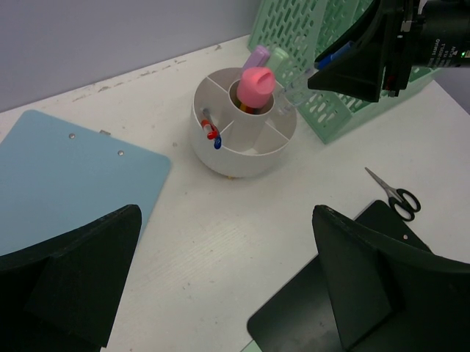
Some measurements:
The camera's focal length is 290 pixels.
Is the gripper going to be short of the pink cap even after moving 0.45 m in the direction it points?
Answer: no
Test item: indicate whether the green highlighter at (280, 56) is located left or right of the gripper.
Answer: right
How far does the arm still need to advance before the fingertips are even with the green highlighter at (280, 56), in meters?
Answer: 0.291 m
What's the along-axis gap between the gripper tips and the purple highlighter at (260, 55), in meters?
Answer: 0.297 m
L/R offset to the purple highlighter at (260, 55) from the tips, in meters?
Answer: right: 0.038 m
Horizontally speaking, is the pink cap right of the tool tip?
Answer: yes
